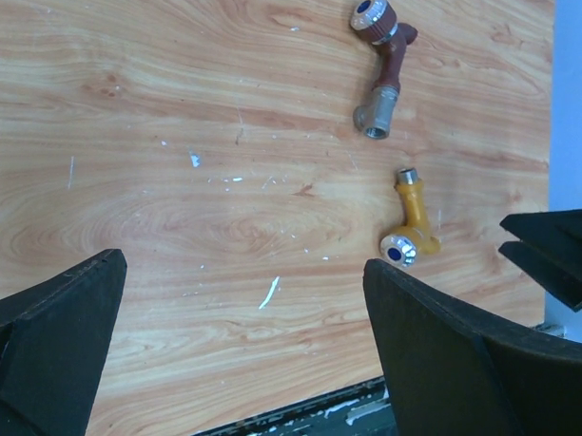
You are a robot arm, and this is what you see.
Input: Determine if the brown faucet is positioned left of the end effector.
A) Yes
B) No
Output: B)
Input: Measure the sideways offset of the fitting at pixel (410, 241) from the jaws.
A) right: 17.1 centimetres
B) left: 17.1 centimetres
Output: A)
